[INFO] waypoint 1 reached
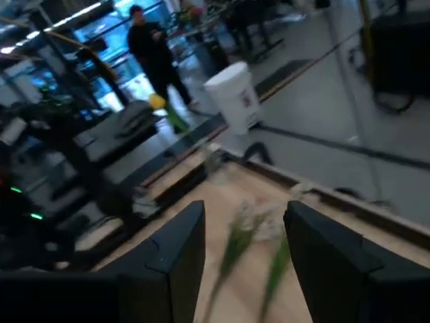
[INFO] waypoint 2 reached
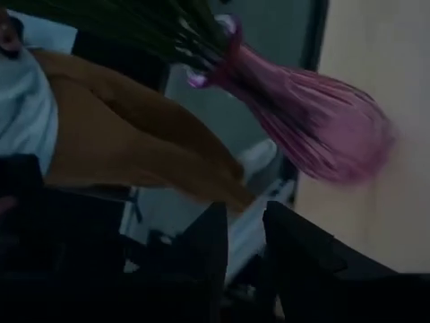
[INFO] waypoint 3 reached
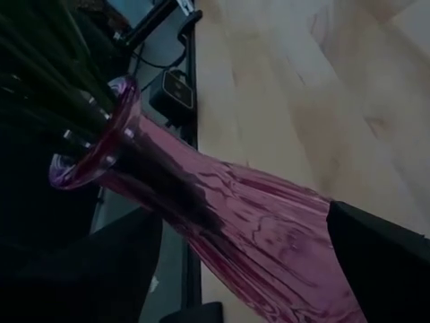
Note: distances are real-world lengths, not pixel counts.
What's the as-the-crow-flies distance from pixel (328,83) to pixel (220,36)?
0.8 ft
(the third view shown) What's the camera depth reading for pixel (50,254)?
5.9 ft
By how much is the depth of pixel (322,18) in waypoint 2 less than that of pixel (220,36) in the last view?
0.5 ft
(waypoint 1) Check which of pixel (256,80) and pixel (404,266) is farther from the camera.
Pixel (256,80)
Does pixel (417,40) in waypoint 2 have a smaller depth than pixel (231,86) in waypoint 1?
Yes
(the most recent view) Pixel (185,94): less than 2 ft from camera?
Yes
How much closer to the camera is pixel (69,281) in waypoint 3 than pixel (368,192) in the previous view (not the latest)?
0.5 ft
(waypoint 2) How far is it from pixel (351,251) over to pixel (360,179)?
0.5 ft
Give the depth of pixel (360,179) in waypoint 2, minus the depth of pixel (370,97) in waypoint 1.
-7.5 ft
